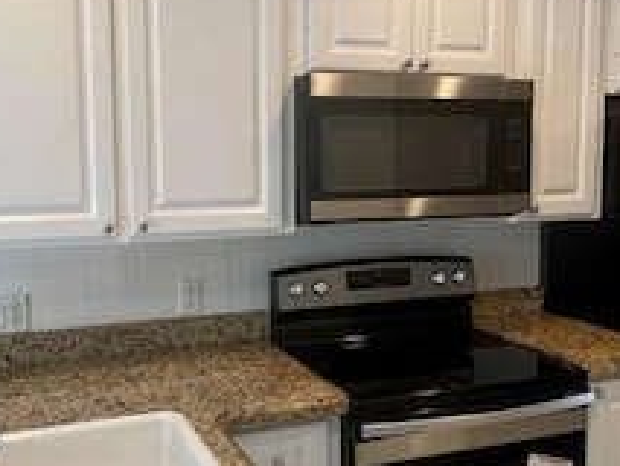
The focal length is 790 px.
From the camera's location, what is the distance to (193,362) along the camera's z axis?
88.5 inches

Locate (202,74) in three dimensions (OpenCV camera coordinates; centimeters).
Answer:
(-29, -42, 208)

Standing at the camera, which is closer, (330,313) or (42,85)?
(42,85)

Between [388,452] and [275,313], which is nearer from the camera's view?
[388,452]

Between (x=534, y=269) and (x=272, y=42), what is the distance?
4.67ft

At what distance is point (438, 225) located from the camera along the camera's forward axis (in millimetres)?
2806

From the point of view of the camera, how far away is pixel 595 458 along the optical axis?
2.39 m

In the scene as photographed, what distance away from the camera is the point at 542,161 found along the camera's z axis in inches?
101

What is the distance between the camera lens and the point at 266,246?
2507mm

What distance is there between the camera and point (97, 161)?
78.3 inches

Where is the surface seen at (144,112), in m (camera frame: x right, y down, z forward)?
(-0.44, -0.31, 2.02)

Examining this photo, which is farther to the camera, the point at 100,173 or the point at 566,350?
the point at 566,350

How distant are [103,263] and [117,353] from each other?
0.89 feet

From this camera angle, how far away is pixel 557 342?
256 centimetres

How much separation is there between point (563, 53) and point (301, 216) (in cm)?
105

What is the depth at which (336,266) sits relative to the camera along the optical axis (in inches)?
101

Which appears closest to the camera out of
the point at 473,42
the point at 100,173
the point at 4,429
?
the point at 4,429

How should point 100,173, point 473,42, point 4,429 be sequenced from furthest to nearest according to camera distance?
point 473,42 > point 100,173 > point 4,429

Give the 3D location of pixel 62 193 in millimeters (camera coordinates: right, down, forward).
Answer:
(-631, -98, 1957)

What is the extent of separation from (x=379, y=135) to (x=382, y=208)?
0.20 m

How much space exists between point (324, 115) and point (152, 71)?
18.5 inches

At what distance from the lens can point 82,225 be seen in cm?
198

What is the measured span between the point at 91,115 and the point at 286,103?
54cm
